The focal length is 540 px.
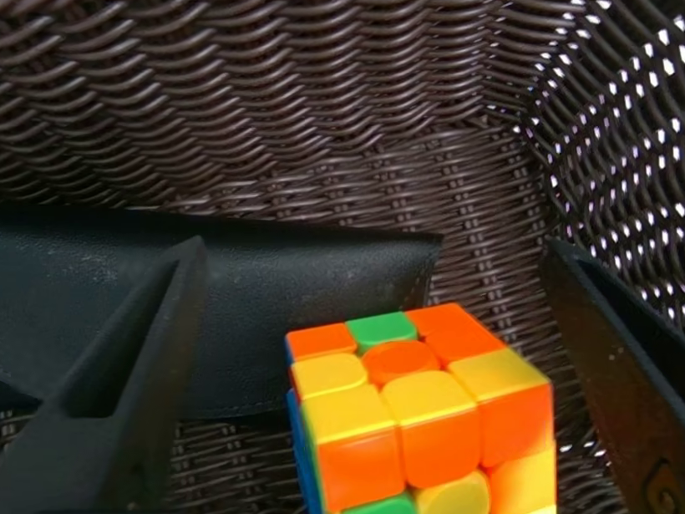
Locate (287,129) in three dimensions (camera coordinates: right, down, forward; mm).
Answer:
(-20, -46, 197)

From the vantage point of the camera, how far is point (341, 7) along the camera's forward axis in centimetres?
15.2

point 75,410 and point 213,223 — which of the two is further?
point 213,223

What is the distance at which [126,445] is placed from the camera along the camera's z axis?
2.89 inches

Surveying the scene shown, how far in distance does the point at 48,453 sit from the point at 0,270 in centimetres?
12.1

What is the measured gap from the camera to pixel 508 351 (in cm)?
13.3

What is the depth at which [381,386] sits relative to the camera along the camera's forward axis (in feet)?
0.418

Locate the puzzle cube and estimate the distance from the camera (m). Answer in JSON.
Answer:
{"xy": [418, 435], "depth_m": 0.115}

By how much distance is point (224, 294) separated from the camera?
16.8cm

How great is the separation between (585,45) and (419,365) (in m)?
0.118

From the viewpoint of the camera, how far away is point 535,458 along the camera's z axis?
12.2cm

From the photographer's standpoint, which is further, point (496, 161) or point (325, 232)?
point (496, 161)

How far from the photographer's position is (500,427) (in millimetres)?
118

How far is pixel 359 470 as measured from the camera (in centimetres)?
11.4

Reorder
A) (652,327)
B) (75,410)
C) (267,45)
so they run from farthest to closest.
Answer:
(267,45)
(652,327)
(75,410)

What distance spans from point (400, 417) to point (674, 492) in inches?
2.02

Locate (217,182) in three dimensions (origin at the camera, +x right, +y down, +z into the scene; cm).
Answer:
(-5.0, -3.0, 21.6)

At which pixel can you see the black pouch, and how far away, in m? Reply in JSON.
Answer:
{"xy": [48, 301], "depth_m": 0.166}

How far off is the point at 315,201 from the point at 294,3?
8.4 centimetres
